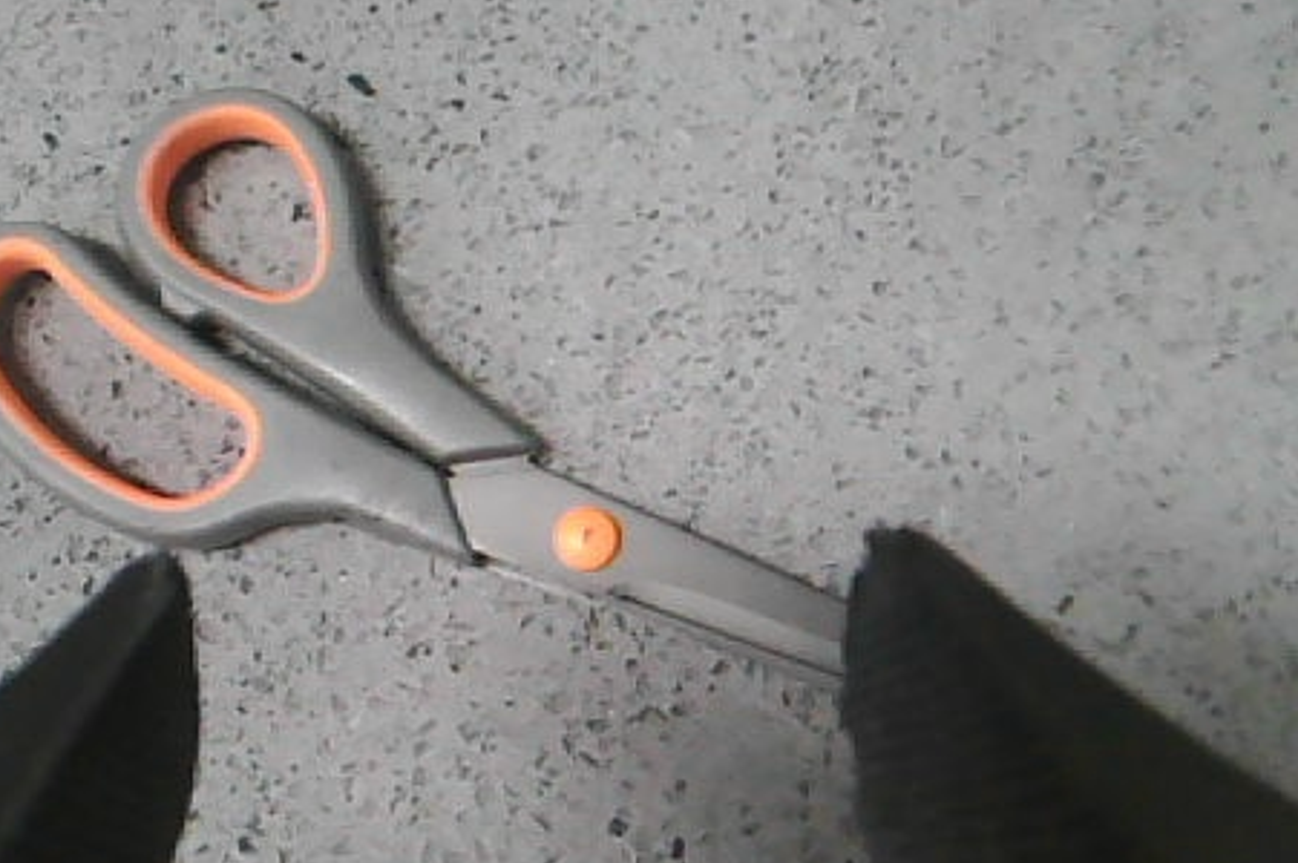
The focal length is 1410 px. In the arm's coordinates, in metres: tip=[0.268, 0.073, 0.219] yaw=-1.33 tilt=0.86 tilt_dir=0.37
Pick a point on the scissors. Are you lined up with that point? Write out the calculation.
Scissors: pixel (378, 441)
Where the gripper would land if lowered vertically: (650, 813)
Offset right in the image ≈ -0.040 m
Offset up in the image ≈ 0.057 m
Image right, in the arm's axes = (cos(yaw), sin(yaw)) = (cos(-1.33), sin(-1.33)) = (0.238, -0.971)
Image up, in the arm's axes = (-sin(yaw), cos(yaw)) = (0.971, 0.238)
Move = offset right · image right + offset up · image up = -0.040 · (0.238, -0.971) + 0.057 · (0.971, 0.238) = (0.046, 0.052) m
Goal = tip + move = (0.268, 0.073) + (0.046, 0.052) = (0.314, 0.125) m
Distance to move = √(0.046² + 0.052²) = 0.069 m
Lined up (within 0.02 m)? 0.069 ≥ 0.02, so no
